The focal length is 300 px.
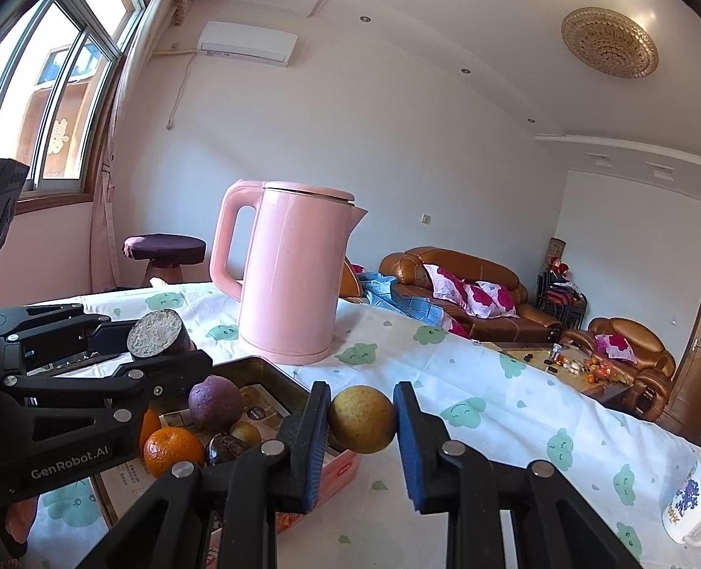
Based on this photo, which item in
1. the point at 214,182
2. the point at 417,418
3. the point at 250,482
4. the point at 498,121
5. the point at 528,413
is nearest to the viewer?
the point at 250,482

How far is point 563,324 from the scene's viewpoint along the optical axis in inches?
121.32

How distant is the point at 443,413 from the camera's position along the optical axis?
33.3cm

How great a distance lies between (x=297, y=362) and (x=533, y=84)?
3.418m

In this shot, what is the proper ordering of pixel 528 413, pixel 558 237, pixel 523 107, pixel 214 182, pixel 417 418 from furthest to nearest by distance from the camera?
pixel 558 237 → pixel 523 107 → pixel 214 182 → pixel 528 413 → pixel 417 418

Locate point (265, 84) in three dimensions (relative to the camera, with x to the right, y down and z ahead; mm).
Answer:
(-711, -1682, 2020)

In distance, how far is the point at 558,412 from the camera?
30.2 cm

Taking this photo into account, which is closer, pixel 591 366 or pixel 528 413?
pixel 528 413

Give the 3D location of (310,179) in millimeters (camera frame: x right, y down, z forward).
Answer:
(-341, -896, 2419)

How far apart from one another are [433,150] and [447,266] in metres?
1.196

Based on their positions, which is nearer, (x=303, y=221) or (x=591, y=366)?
(x=303, y=221)

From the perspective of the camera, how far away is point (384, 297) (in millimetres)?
1406

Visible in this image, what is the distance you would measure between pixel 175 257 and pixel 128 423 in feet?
6.398

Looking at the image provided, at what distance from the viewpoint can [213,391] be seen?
0.212 m

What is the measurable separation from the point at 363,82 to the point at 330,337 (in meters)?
2.714

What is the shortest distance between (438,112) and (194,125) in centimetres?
230.8

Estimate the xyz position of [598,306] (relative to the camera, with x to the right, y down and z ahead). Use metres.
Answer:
(3.382, 0.205, 3.063)

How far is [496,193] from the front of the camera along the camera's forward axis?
320.5cm

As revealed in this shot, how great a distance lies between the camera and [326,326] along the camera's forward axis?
403mm

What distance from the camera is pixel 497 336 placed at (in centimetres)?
233.0

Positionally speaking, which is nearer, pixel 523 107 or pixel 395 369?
pixel 395 369

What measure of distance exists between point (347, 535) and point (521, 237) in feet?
13.751

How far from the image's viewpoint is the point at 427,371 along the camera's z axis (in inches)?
15.37
